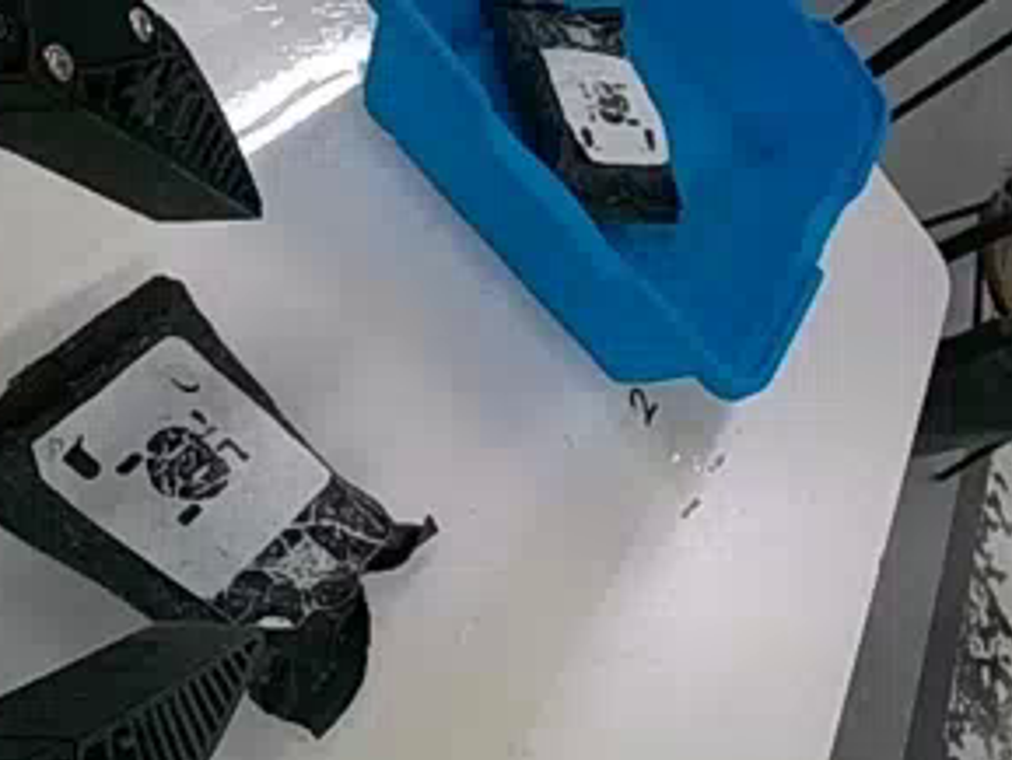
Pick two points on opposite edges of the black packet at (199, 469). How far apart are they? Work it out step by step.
Physical size ≈ 7.4 cm
Edge pixels: (117, 593), (257, 383)
Apparent size = √((257 - 117)² + (593 - 383)²) = 252 px
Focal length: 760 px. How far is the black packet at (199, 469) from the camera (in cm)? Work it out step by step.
Depth = focal length × physical size / apparent size = 760 × 7.4 / 252 = 22.3 cm
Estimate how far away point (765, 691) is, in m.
0.378
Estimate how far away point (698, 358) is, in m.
0.313
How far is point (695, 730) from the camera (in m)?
0.346
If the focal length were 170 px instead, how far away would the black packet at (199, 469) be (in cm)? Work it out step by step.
Depth = focal length × physical size / apparent size = 170 × 7.4 / 252 = 5.0 cm
